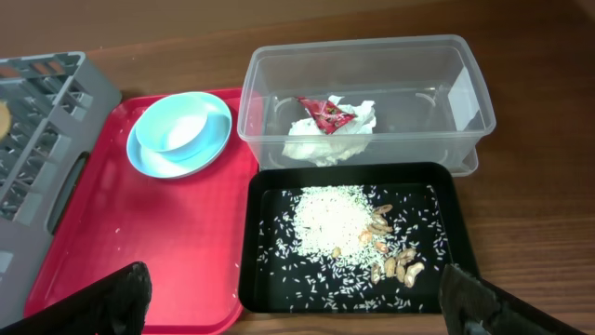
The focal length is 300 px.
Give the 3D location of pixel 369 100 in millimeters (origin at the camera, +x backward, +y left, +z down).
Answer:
(-479, -119, -104)

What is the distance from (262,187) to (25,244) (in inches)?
13.11

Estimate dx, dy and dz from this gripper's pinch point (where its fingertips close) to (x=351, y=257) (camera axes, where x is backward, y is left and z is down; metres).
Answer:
(-0.292, -0.074, 0.081)

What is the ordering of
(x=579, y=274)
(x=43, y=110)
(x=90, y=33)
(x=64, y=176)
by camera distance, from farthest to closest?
(x=90, y=33) > (x=43, y=110) > (x=64, y=176) > (x=579, y=274)

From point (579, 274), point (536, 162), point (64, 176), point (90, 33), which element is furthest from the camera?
point (90, 33)

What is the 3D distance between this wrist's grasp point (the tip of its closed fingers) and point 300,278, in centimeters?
30.6

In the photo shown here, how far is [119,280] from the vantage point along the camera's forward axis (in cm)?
7.9

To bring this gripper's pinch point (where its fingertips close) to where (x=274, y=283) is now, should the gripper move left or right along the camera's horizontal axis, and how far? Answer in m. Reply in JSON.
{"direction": "left", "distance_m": 0.025}

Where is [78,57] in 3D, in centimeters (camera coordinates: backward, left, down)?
(-53.3, 38.6, -19.5)

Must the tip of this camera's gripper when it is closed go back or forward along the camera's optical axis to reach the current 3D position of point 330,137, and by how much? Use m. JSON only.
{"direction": "forward", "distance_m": 0.277}

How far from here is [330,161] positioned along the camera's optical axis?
0.439 m

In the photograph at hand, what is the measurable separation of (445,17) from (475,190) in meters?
0.402

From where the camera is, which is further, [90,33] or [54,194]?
[90,33]

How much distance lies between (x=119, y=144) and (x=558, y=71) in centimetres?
77.4

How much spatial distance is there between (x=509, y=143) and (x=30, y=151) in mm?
697

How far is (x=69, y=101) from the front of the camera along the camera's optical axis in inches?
19.64

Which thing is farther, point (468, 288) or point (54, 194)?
point (54, 194)

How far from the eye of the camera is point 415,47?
1.475 feet

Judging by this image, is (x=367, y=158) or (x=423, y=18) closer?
(x=367, y=158)

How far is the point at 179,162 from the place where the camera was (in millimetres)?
492

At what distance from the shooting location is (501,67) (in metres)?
0.526

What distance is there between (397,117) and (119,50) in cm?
64.6

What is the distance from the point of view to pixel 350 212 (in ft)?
1.369

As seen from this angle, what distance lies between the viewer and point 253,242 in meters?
0.402

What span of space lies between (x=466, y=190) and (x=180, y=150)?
0.423 metres

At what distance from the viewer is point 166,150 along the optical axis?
1.533 feet

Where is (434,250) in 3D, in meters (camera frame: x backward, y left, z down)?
(-0.379, -0.177, 0.106)
